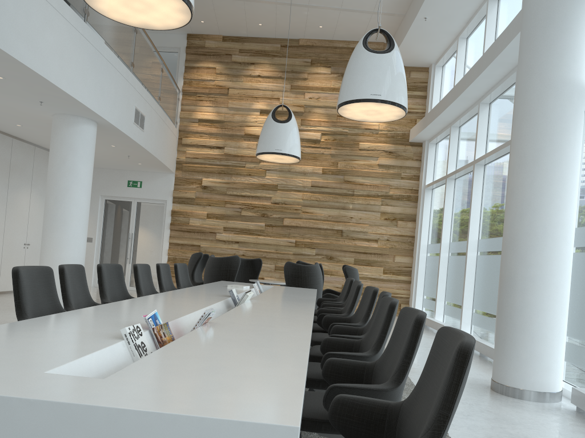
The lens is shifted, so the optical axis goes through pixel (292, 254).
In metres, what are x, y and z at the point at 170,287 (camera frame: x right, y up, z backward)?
(-1.63, -0.44, -6.77)

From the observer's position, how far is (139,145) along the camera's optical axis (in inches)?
382

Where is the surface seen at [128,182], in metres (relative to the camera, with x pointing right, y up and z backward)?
(-4.24, 1.86, -13.08)

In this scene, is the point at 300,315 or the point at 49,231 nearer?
the point at 300,315

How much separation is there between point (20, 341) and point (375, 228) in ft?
35.7

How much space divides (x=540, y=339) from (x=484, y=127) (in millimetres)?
5151

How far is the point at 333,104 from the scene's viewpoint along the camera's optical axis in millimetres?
12595

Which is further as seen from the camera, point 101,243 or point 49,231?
point 101,243

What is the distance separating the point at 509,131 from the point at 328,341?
5.84 metres

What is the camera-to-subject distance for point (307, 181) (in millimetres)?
12624

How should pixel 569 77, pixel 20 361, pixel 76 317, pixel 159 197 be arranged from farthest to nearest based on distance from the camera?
pixel 159 197
pixel 569 77
pixel 76 317
pixel 20 361

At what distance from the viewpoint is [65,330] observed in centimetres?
245

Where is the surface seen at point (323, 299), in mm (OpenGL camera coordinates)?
(464, -686, -7698)

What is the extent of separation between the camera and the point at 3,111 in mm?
7970

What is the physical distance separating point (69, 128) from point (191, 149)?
526cm

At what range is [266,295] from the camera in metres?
5.71

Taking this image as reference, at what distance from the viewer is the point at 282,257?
41.4ft

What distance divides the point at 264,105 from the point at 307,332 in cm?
1057

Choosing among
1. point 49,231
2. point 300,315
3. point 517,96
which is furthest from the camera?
point 49,231

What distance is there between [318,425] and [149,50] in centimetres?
939

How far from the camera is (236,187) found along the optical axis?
1278 centimetres

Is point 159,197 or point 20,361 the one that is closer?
point 20,361

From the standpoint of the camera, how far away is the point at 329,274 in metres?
12.5
